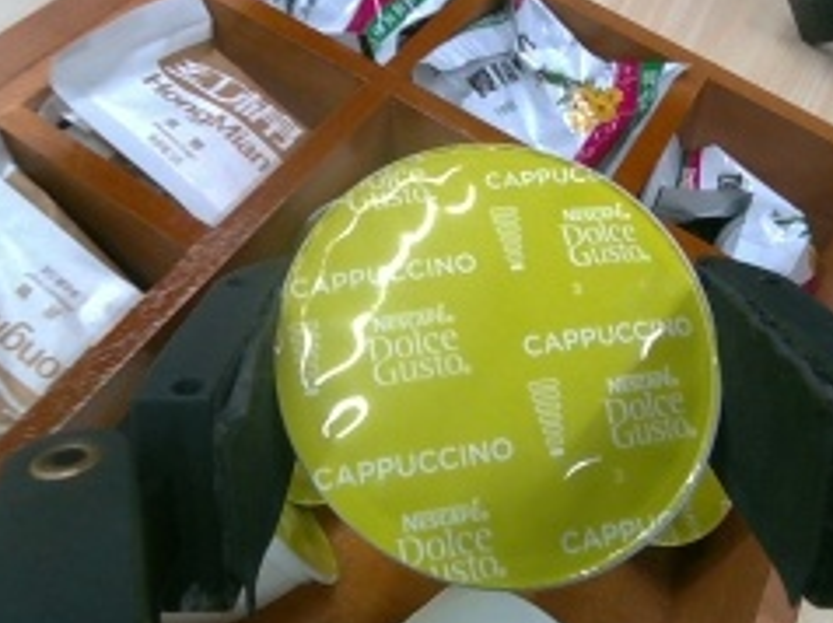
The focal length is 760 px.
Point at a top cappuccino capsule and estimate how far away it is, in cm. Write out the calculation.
Pixel: (498, 344)
Endpoints: (278, 367), (715, 367)
Size in the image = 715 − 278 = 437 px
True size ≈ 4.9 cm
Depth = focal length × true size ÷ size in the image = 760 × 4.9 ÷ 437 = 8.5 cm
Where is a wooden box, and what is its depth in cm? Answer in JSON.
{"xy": [684, 621], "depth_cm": 16.1}
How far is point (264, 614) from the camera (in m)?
0.164
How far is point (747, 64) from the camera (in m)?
0.301
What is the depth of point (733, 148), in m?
0.218
